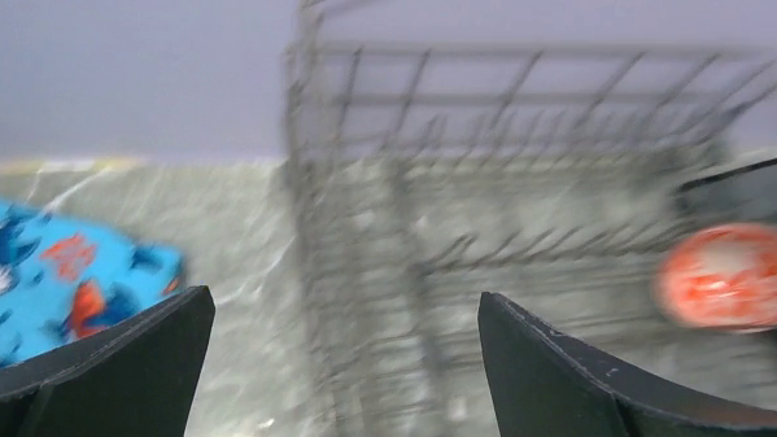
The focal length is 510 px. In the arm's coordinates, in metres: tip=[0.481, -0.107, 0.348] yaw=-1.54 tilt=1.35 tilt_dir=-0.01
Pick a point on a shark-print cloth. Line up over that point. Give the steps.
Shark-print cloth: pixel (42, 280)
Spot straight below the gripper: (297, 432)
Offset right in the picture ≈ -0.223 m
Offset up in the picture ≈ 0.108 m
Picture right, in the arm's axes = (cos(yaw), sin(yaw)) = (cos(-1.54), sin(-1.54)) = (0.031, -1.000)
Picture up, in the arm's axes = (-sin(yaw), cos(yaw)) = (1.000, 0.031)
Move = offset right * picture right + offset up * picture up = -0.223 * (0.031, -1.000) + 0.108 * (1.000, 0.031) = (0.101, 0.226) m
Target = tip + move = (0.481, -0.107) + (0.101, 0.226) = (0.582, 0.119) m
Length of the move = sqrt(0.101^2 + 0.226^2) = 0.248 m
Already lined up (within 0.02 m)? 0.248 >= 0.02, so no
